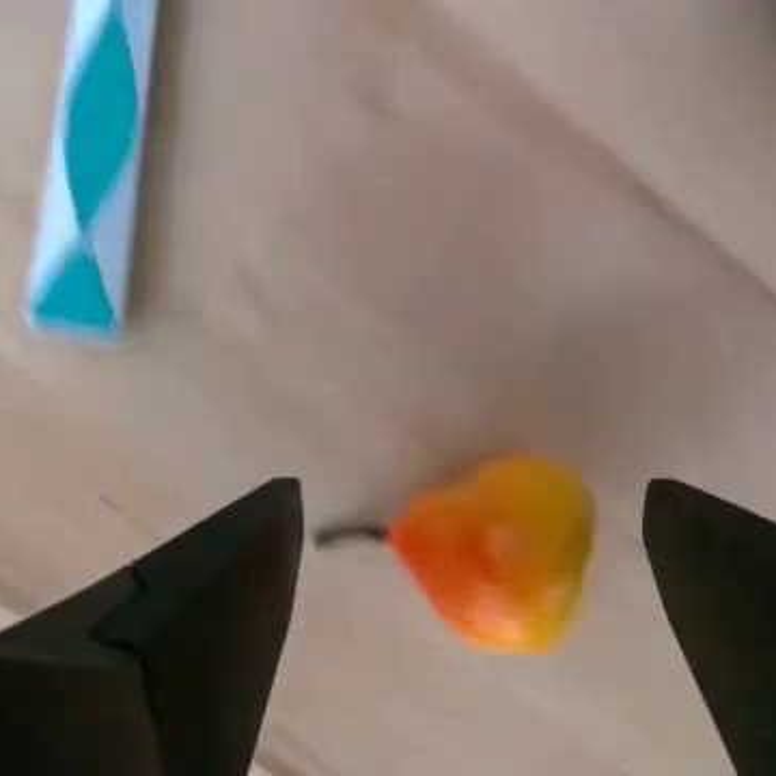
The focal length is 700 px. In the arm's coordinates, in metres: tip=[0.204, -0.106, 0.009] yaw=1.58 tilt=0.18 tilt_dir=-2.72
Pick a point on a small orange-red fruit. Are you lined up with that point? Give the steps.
Small orange-red fruit: pixel (501, 548)
Going straight down, the gripper lands at: (479, 513)
Gap right in the image ≈ 0.003 m
Gap up in the image ≈ -0.004 m
Image right, in the arm's axes = (cos(yaw), sin(yaw)) = (cos(1.58), sin(1.58)) = (-0.009, 1.000)
Image up, in the arm's axes = (-sin(yaw), cos(yaw)) = (-1.000, -0.009)
Move = gap right * image right + gap up * image up = 0.003 * (-0.009, 1.000) + (-0.004) * (-1.000, -0.009) = (0.004, 0.003) m
Target = tip + move = (0.204, -0.106) + (0.004, 0.003) = (0.208, -0.103) m
Distance to move = sqrt(0.004^2 + 0.003^2) = 0.005 m
Lined up (within 0.02 m)? 0.005 < 0.02, so yes
